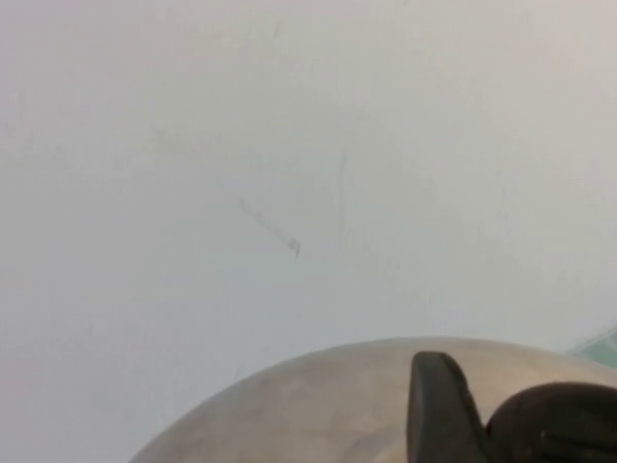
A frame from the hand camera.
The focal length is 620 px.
Can you tell how far the spot at x=216, y=261 is from the camera? Say it as you would aloud. fifteen inches
Taking depth into account, what's the distance between the spot at x=60, y=180 and the spot at x=518, y=156? Say it as you would aloud. fifteen inches
Between the spot at x=60, y=180 and the spot at x=518, y=156, which is at greater depth? the spot at x=518, y=156
Is the spot at x=149, y=128 further back in the scene than the spot at x=486, y=72? no
Please report the distance between the lens and the spot at x=456, y=187. Say it as you would aloud. twenty inches
I want to know how far the spot at x=406, y=339 is from the camera. Say it as you would aloud. twenty inches
I want to know how far the spot at x=456, y=187 is from the spot at x=406, y=339. Say it as you would aloud. five inches
